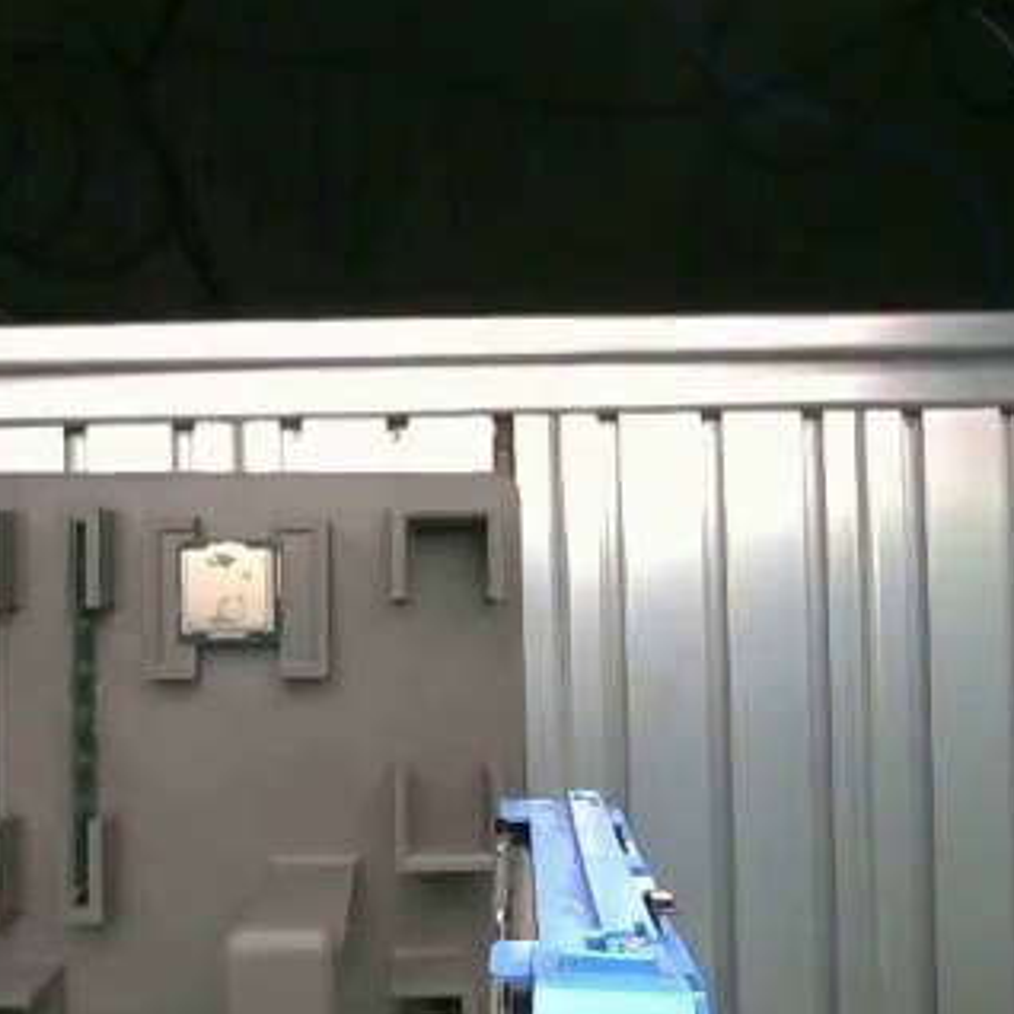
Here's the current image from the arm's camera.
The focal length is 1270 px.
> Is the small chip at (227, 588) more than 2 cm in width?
Yep
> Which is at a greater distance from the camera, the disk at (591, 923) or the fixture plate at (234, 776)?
The fixture plate
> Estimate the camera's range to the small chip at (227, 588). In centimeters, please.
44.9 cm
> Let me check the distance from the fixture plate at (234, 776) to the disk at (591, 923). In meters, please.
0.316 m
